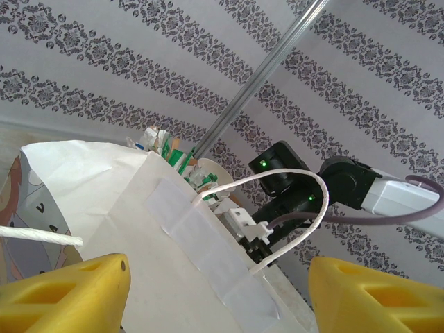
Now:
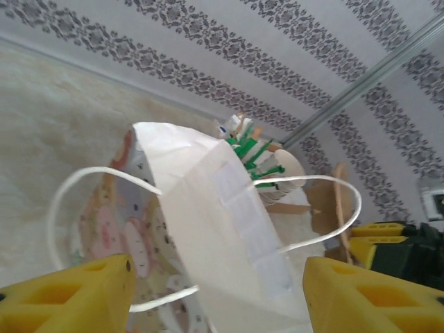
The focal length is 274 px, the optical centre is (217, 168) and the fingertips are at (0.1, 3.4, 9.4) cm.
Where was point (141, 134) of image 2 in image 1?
[37, 163]
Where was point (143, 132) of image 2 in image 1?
[40, 159]
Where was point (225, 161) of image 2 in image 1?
[160, 178]
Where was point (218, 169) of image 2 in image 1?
[153, 190]
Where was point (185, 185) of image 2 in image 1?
[112, 223]
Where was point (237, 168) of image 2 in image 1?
[176, 182]
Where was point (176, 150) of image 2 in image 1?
[92, 178]
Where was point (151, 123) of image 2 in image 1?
[51, 144]
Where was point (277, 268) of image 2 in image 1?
[254, 294]
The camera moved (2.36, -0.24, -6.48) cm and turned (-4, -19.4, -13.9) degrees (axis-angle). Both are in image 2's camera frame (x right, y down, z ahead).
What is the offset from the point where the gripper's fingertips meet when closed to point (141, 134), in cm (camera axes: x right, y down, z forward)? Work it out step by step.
In image 1: (37, 163)
Lens distortion: small
With the camera's turn undone = (37, 163) rotated by (4, 19.4, 13.9) degrees = (155, 119)
Parallax in y = 119 − 134 = -15 px
Pixels from centre = 119 − 168 = -49 px
Depth = (focal length × move down − pixels from centre × move ahead) / parallax = (274 × (-0.24) − (-49) × (-6.48)) / (-15) = (-65.76 − 317.52) / (-15) = -383.28 / (-15) = 25.6 cm
Right of the camera = (x − centre x) × depth / focal length = (141 − 217) × 25.6 / 274 = -7.1 cm
Down from the camera = (y − centre y) × depth / focal length = (134 − 168) × 25.6 / 274 = -3.2 cm
Offset = (right, down, depth) − fingertips = (-7.1, -3.2, 25.6) − (0.1, 3.4, 9.4) = (-7.2, -6.6, 16.2) cm
Would closing now pinch that exact spot? no
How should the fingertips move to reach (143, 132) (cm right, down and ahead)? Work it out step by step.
In image 1: (40, 159)
Lens distortion: small
With the camera's turn undone = (40, 159) rotated by (4, 19.4, 13.9) degrees = (158, 116)
Parallax in y = 116 − 132 = -16 px
Pixels from centre = 116 − 168 = -52 px
Depth = (focal length × move down − pixels from centre × move ahead) / parallax = (274 × (-0.24) − (-52) × (-6.48)) / (-16) = (-65.76 − 336.96) / (-16) = -402.72 / (-16) = 25.2 cm
Right of the camera = (x − centre x) × depth / focal length = (143 − 217) × 25.2 / 274 = -6.8 cm
Down from the camera = (y − centre y) × depth / focal length = (132 − 168) × 25.2 / 274 = -3.3 cm
Offset = (right, down, depth) − fingertips = (-6.8, -3.3, 25.2) − (0.1, 3.4, 9.4) = (-6.9, -6.7, 15.8) cm
Would closing now pinch that exact spot? no
